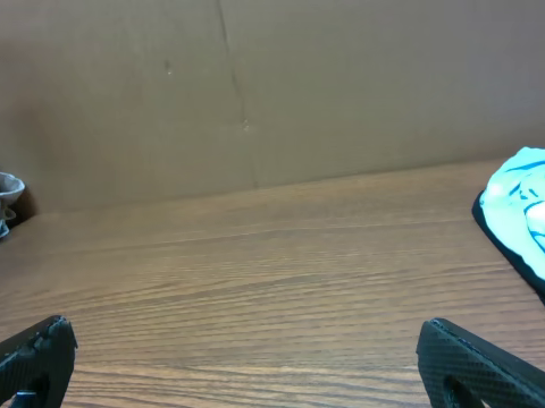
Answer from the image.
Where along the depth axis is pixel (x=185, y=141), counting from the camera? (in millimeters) About 615 millimeters.
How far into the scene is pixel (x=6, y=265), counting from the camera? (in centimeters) About 55.2 centimeters.
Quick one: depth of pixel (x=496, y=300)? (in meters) About 0.334 meters.
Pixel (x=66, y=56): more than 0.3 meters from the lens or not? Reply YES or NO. YES.
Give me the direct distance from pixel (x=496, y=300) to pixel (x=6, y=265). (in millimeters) About 656 millimeters.
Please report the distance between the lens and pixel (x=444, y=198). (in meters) About 0.503 meters.
